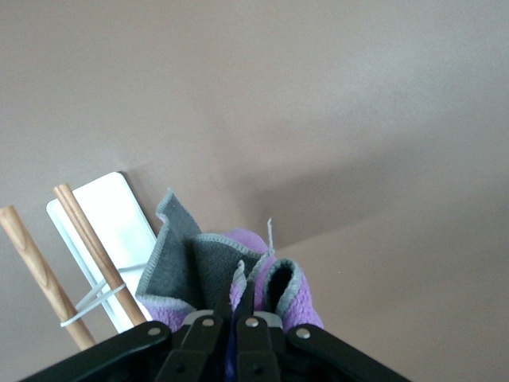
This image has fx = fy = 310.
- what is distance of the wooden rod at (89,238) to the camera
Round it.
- The wooden rod at (89,238) is at a depth of 12 inches.
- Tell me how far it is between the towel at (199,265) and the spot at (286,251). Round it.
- Going straight from the towel at (199,265) to the spot at (286,251) covers 10 inches.
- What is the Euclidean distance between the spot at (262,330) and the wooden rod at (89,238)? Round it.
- The distance of the spot at (262,330) from the wooden rod at (89,238) is about 10 inches.
